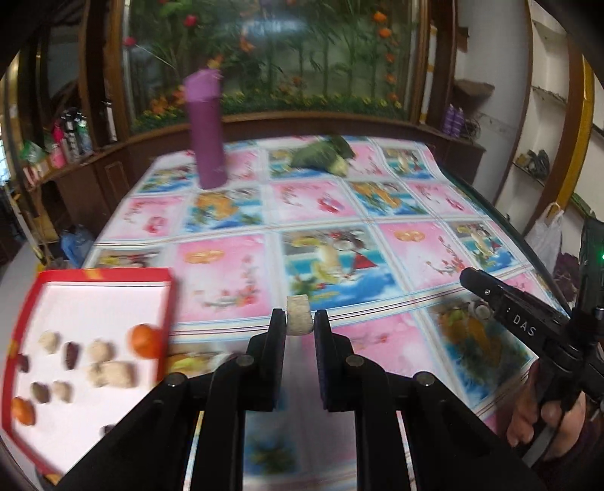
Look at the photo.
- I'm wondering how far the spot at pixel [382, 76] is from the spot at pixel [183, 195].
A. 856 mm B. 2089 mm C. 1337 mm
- C
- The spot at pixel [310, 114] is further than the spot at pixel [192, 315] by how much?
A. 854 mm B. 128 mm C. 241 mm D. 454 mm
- A
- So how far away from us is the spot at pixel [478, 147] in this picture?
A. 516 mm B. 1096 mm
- B
